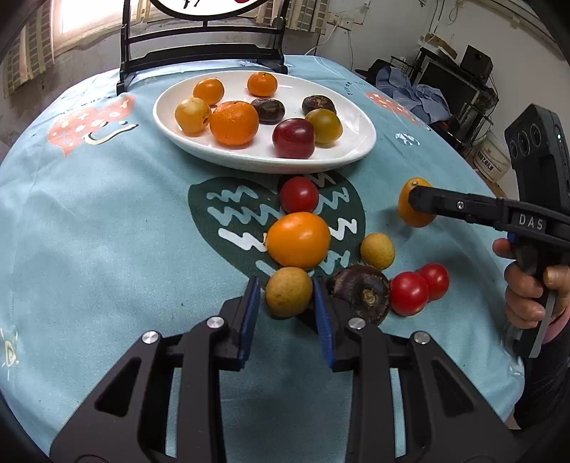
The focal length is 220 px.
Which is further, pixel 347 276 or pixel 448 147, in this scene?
pixel 448 147

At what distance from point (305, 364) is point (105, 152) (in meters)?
0.261

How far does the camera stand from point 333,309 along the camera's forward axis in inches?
3.57

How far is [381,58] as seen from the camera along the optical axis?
3.460 ft

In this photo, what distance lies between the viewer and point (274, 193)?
17.9cm

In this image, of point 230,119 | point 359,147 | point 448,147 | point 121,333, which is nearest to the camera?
point 121,333

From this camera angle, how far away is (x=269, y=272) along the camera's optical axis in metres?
0.136

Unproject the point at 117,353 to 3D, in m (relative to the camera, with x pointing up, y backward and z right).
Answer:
(-0.073, -0.081, -0.095)

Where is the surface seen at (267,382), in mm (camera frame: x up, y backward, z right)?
(-84, -95, -9)

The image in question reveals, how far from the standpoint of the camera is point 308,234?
124 mm

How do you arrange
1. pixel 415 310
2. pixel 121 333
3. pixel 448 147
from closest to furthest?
pixel 121 333
pixel 415 310
pixel 448 147

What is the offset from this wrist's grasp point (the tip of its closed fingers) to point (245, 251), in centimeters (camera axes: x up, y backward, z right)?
(1.8, -1.0, -2.5)

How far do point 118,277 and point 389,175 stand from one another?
0.276m

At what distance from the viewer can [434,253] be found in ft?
0.570

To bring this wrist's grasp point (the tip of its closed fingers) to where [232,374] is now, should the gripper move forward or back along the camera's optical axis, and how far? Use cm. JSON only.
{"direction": "back", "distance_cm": 3.6}

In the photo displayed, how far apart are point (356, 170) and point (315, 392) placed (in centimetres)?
20.6

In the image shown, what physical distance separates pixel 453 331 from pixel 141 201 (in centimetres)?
27.4

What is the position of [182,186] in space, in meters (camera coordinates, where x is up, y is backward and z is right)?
(0.031, -0.155, -0.080)

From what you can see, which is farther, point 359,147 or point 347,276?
point 359,147

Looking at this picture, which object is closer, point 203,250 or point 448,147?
point 203,250

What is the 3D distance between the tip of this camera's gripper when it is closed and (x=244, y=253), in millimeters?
32

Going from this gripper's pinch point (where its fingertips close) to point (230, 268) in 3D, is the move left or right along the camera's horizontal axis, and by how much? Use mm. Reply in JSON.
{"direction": "left", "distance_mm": 34}

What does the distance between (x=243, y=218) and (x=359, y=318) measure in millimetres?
102

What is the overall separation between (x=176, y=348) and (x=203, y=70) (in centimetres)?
49.8

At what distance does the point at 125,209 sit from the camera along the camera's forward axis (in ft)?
0.448

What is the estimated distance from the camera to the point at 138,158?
6.52 inches

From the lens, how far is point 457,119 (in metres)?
0.754
